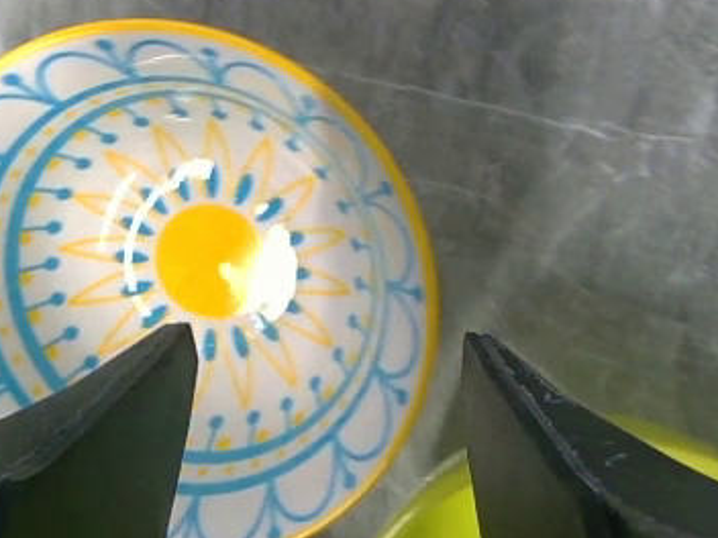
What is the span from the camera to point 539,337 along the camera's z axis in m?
0.215

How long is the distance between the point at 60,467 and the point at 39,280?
13.4cm

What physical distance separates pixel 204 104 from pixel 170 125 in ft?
0.041

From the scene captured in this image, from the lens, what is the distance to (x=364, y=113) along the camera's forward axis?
0.209 meters

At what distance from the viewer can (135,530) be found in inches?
4.50

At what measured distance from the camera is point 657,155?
200mm

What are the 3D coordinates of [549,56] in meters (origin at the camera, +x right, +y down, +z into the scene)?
(0.048, -0.053, 0.199)

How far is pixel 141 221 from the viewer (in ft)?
0.693

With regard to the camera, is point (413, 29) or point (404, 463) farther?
point (404, 463)

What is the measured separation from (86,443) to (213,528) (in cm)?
10.1

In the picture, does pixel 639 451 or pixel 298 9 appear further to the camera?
pixel 298 9

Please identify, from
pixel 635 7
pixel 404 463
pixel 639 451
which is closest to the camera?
pixel 639 451

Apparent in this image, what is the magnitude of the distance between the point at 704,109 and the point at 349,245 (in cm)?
9.4

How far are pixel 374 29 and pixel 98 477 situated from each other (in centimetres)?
14.1

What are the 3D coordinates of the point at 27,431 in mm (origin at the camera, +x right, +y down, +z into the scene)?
(-38, 19, 92)

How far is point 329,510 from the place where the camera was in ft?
0.583

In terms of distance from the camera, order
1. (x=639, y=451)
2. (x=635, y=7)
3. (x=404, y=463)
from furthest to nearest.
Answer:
(x=404, y=463) > (x=635, y=7) > (x=639, y=451)

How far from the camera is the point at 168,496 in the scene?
133 mm

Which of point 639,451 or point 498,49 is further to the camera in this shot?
point 498,49

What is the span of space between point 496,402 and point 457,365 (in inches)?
4.17

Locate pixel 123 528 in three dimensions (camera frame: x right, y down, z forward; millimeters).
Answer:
(-32, 35, 109)

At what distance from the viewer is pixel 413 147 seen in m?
0.209

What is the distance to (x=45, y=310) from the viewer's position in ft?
0.689
